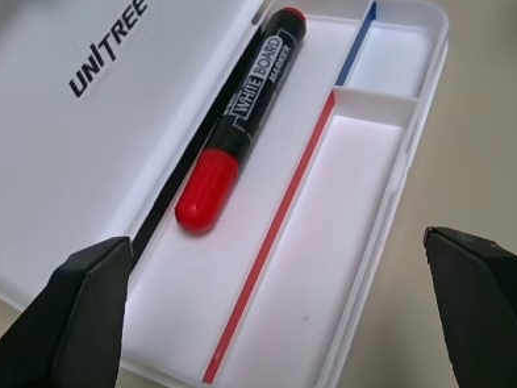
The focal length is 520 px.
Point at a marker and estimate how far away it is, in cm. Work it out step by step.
Position in the image: (236, 130)
Endpoints: (226, 112), (261, 130)
Size in the image = sqrt((261 - 226)^2 + (130 - 112)^2) = 39 px
Actual size: about 1.6 cm
Distance = focal length * actual size / size in the image = 520 * 1.6 / 39 = 21.3 cm
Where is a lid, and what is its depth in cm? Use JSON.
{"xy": [32, 134], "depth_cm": 17.1}
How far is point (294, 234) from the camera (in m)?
0.197
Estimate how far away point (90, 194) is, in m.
0.188
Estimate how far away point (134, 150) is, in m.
0.203
